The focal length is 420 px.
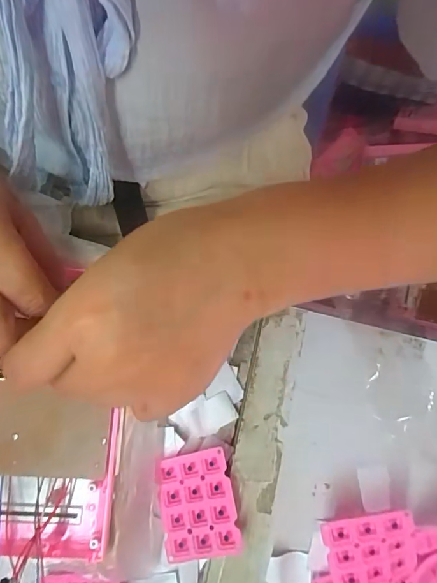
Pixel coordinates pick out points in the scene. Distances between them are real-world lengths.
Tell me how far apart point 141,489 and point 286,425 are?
99 mm

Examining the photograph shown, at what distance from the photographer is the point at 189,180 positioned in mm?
344

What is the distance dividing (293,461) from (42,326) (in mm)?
181

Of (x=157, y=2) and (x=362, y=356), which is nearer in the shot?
(x=157, y=2)

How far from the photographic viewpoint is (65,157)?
295 mm

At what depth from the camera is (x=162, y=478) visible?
266mm

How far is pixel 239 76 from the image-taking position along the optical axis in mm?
216

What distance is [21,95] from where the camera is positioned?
0.692 ft

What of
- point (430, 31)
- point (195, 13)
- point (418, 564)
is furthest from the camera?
point (418, 564)

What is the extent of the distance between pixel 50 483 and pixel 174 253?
15.8 cm

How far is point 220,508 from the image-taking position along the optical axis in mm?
250

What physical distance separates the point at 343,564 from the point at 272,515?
0.047m

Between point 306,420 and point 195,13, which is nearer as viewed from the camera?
point 195,13

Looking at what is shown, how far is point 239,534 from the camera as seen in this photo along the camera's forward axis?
0.795ft

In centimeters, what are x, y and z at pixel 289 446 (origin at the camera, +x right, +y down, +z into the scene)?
(4.6, 10.1, 26.8)

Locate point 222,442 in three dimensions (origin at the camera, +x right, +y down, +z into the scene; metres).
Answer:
(0.003, 0.102, 0.279)

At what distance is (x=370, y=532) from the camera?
0.230 meters

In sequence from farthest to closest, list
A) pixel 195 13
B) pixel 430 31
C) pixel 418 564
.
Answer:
pixel 418 564, pixel 430 31, pixel 195 13

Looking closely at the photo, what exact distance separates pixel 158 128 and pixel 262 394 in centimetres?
17.6

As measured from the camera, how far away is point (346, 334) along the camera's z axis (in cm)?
28.2

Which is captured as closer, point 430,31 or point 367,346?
point 430,31

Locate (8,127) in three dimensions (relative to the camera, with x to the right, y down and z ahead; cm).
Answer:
(-11.5, -8.9, 22.9)

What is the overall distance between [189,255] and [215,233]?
0.016m
